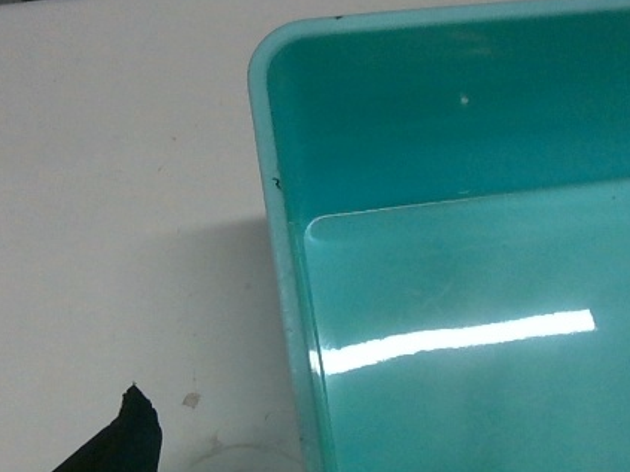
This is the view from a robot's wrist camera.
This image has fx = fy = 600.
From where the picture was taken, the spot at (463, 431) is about 7.9 inches away.
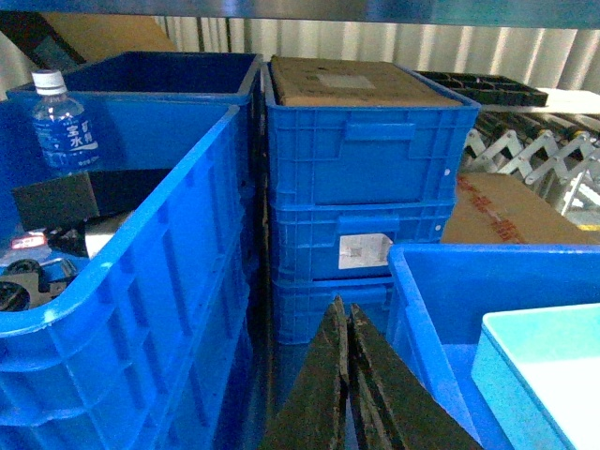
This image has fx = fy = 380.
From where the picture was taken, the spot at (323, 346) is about 3.2 inches away.
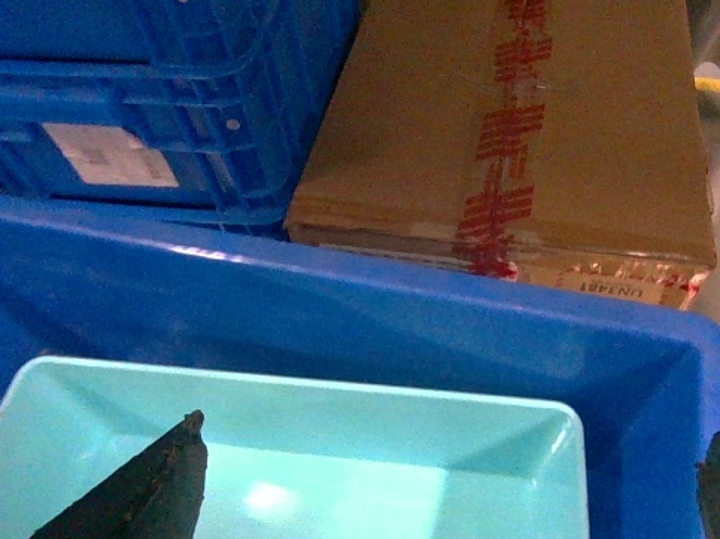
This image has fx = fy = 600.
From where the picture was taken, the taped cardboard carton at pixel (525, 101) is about 24.7 inches away.
